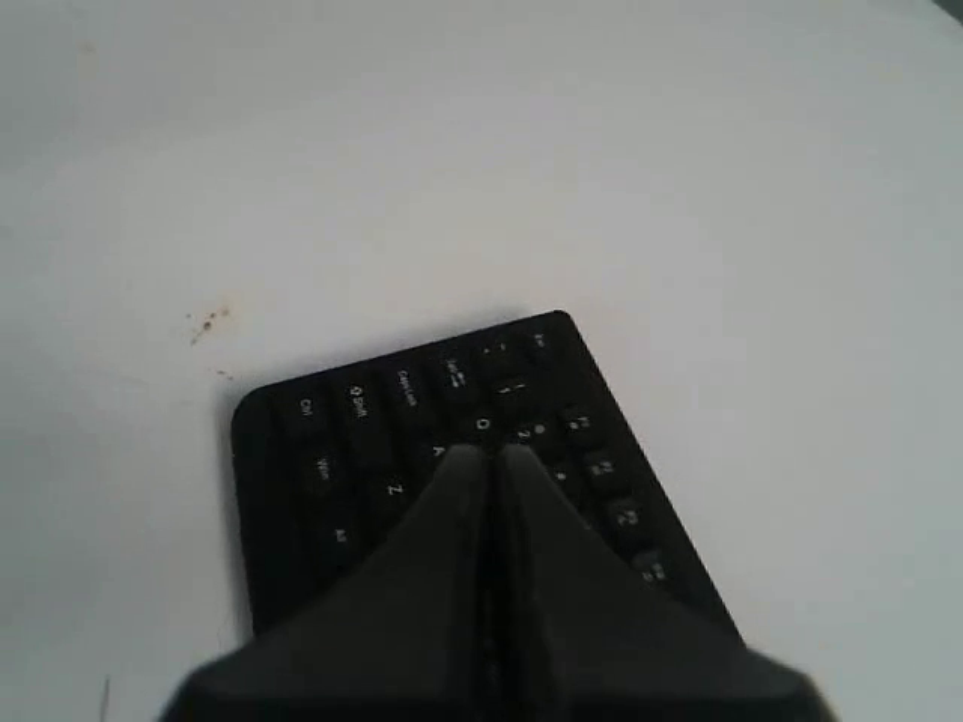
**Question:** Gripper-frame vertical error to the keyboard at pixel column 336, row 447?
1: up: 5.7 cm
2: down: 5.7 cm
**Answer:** 2

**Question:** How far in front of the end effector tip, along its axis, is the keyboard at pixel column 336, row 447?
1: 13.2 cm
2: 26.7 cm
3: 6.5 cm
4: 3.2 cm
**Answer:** 1

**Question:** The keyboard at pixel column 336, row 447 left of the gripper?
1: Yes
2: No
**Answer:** 1

